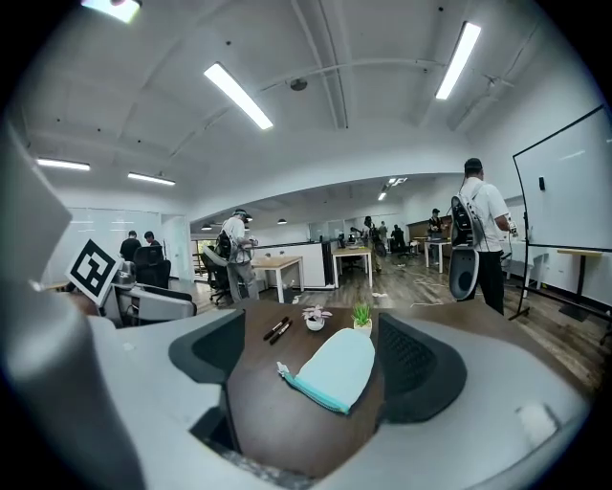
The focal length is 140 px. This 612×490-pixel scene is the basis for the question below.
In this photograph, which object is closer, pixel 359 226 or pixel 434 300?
pixel 434 300

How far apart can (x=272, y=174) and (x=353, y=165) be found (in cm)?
179.0

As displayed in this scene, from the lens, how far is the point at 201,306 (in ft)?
7.47

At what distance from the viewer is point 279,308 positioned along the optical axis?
64.8 cm

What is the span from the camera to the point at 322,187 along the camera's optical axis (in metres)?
2.79

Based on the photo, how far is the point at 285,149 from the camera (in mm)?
2924

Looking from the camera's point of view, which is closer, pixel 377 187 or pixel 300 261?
pixel 300 261

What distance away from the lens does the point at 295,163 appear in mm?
2895

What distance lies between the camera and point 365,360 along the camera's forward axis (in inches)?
9.88

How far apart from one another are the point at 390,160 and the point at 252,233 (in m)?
5.03

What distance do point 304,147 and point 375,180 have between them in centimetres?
164.4

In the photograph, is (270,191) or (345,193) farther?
(345,193)

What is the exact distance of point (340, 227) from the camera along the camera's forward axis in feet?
16.12

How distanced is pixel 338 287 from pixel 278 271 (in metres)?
1.44

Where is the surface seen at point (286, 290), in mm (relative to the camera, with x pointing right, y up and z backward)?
(-370, -802, -2289)

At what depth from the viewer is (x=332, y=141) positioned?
2.62 m

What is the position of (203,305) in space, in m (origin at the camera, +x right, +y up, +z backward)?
(-2.078, -1.258, -2.325)
